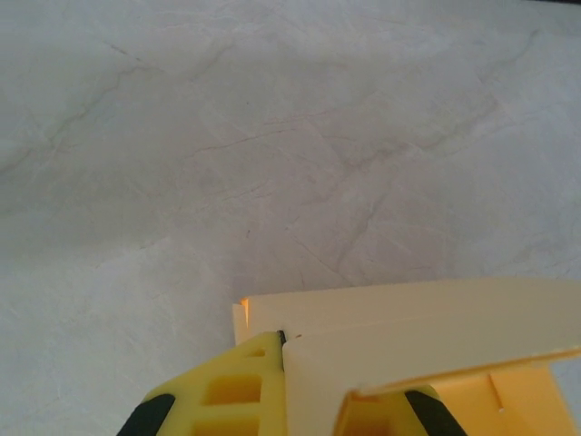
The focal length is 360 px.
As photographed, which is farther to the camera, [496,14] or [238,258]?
[496,14]

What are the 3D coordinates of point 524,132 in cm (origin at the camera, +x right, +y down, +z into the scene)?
(19.9, -7.2, 29.4)

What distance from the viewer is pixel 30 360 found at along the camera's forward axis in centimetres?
17.0

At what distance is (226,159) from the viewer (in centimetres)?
21.5

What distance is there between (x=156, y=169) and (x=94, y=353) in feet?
0.33

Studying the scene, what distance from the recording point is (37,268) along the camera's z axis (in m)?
0.18

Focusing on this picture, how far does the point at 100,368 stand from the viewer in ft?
0.58

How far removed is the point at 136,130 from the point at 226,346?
132 millimetres

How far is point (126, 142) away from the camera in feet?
0.65

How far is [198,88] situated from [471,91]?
21.4 cm

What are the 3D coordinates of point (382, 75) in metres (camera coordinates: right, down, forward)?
(0.071, -0.105, 0.259)

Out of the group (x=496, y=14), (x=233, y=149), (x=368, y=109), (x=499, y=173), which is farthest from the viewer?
(x=496, y=14)

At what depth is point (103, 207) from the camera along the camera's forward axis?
190 millimetres

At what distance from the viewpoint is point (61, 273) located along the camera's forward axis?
7.08 inches

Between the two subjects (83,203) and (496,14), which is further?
(496,14)

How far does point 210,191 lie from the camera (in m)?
0.21

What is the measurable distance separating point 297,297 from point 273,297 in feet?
0.04
